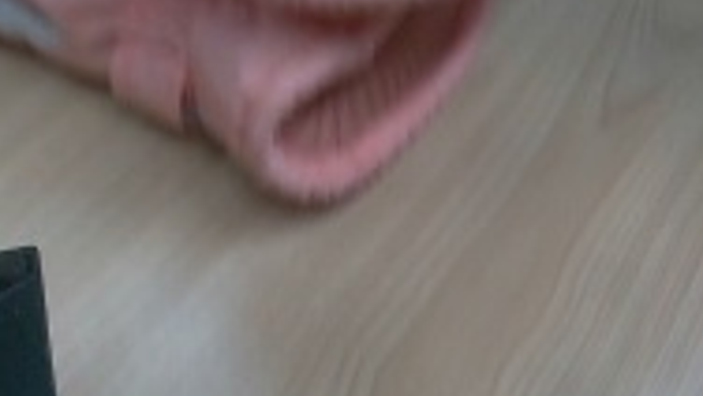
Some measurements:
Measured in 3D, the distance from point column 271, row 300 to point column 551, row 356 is 6 cm.
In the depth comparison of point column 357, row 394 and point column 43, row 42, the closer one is point column 357, row 394.
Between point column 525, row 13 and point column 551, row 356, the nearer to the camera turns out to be point column 551, row 356.
